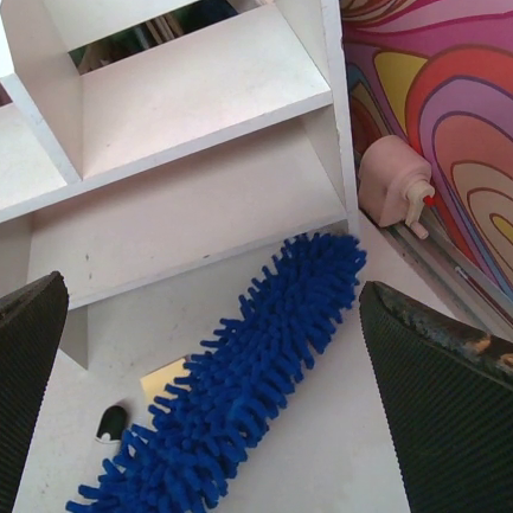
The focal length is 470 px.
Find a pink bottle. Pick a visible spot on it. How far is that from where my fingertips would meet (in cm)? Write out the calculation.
Where the fingertips would meet: pixel (212, 288), depth ≈ 14.9 cm
Pink bottle: pixel (397, 181), depth ≈ 48.7 cm
Forward = object depth − fingertip depth = 48.7 − 14.9 = 33.8 cm
Right of the fingertips ≈ 18.8 cm
Down from the fingertips ≈ -7.1 cm
Straight-line distance = √(forward² + right² + down²) = √(33.8² + 18.8² + (-7.1)²) = 39.3 cm
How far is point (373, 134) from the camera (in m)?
0.591
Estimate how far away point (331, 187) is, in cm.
42.5
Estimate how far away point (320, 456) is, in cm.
40.6
